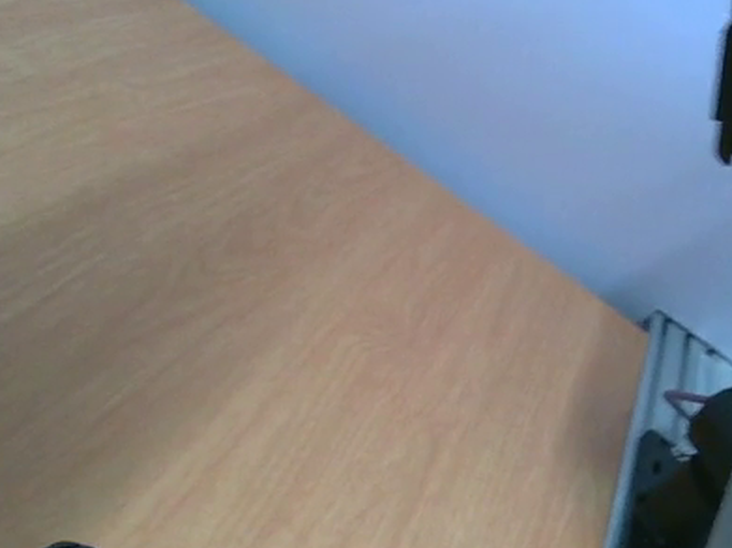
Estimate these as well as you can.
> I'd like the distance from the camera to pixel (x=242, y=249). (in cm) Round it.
roughly 56 cm
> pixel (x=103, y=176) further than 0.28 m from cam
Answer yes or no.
yes
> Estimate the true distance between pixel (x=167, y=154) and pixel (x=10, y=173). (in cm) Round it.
roughly 12 cm
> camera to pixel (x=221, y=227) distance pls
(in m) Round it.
roughly 0.57 m
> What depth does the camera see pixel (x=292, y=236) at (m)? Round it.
roughly 0.60 m
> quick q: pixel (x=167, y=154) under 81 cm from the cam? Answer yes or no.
yes
